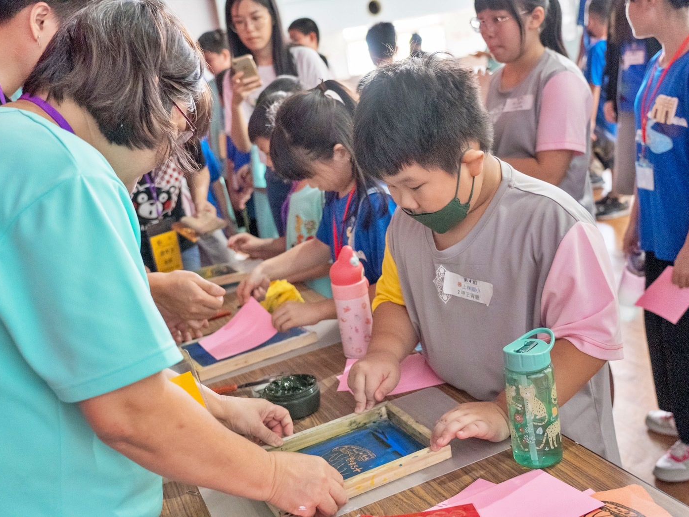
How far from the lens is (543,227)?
1.16 metres

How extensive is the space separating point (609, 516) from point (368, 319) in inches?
30.0

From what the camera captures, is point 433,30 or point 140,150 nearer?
point 140,150

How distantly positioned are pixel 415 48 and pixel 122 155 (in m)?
0.66

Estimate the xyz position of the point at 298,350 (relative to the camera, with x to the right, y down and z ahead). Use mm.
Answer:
(-117, 235, 1671)

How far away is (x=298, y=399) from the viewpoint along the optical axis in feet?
4.25

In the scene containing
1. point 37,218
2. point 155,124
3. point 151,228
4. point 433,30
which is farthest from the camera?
point 433,30

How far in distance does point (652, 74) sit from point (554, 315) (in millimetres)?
1316

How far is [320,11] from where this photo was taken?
6409mm

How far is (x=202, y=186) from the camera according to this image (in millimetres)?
3039

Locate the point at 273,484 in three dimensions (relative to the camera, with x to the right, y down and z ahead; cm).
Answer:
(-10, 31, 90)

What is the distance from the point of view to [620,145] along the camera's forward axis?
2623mm

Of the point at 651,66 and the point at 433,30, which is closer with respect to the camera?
the point at 651,66

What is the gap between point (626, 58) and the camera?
13.2ft

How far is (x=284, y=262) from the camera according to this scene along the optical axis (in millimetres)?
2221

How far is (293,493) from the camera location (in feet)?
3.03

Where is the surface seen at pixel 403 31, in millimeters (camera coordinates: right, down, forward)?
(625, -2388, 6885)

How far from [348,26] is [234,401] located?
5926 millimetres

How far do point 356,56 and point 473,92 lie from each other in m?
5.75

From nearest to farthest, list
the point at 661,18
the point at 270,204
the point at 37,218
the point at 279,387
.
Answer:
1. the point at 37,218
2. the point at 279,387
3. the point at 661,18
4. the point at 270,204

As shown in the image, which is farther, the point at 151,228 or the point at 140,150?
the point at 151,228

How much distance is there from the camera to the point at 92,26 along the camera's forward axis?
81cm

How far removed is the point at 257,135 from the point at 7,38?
90cm
